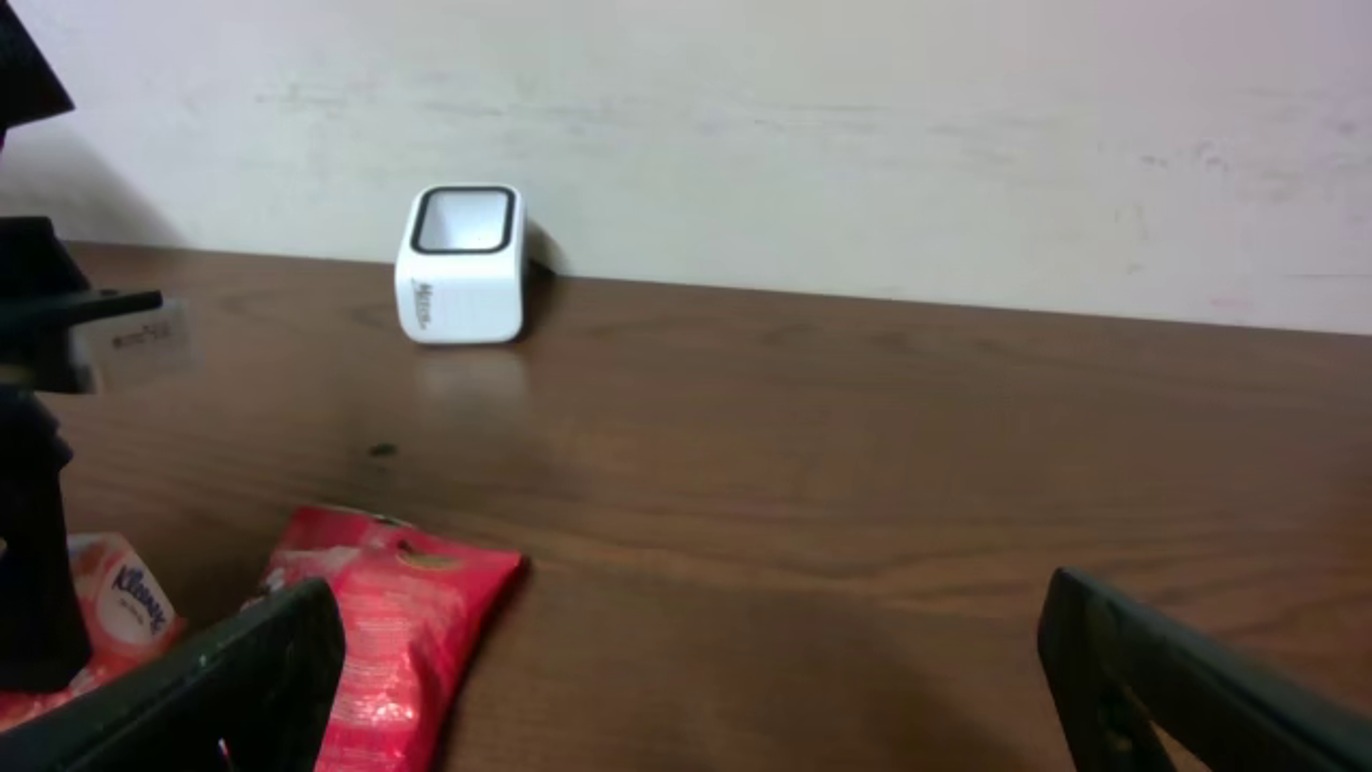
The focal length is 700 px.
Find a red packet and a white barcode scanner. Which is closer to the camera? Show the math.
Red packet: at (416, 582), depth: about 27.1 cm
White barcode scanner: at (459, 264), depth: about 47.9 cm
Comparison: 27.1 < 47.9
Closer to the camera: red packet
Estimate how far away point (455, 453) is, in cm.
39.6
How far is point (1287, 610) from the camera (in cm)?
30.7
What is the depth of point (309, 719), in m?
0.09
